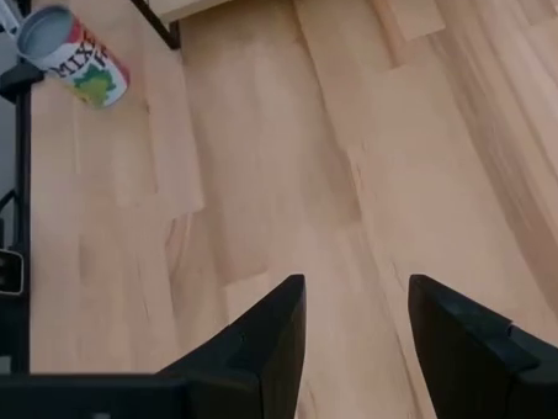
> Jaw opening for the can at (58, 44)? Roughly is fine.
about 6 centimeters
